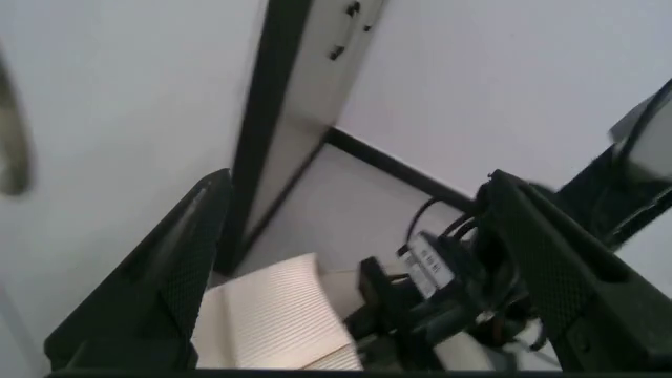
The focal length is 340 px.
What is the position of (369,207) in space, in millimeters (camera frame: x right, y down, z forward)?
(131, 44, 1199)

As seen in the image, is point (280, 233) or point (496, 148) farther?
point (496, 148)

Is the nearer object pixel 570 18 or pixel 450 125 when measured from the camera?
pixel 570 18

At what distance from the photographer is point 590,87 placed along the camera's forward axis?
3.368 ft

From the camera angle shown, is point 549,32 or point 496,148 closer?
point 549,32

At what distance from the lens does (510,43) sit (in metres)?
1.02

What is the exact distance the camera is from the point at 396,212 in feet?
4.07

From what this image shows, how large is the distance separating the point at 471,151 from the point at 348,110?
47.8cm

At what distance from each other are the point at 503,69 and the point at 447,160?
14.14 inches

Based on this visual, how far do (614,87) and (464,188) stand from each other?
55.2cm

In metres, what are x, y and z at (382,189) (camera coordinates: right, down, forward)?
(0.195, -0.020, 1.306)

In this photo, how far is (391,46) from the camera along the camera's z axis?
1.11m

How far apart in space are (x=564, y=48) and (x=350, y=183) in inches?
30.51

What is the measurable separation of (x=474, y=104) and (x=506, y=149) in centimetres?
21.0

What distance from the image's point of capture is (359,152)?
1358 mm

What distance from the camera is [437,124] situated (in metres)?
1.22

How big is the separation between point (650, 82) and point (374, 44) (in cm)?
81.5

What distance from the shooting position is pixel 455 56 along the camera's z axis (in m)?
1.08

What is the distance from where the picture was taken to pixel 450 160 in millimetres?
1281

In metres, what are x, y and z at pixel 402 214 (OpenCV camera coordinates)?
(0.258, 0.072, 1.241)

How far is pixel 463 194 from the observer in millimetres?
1341
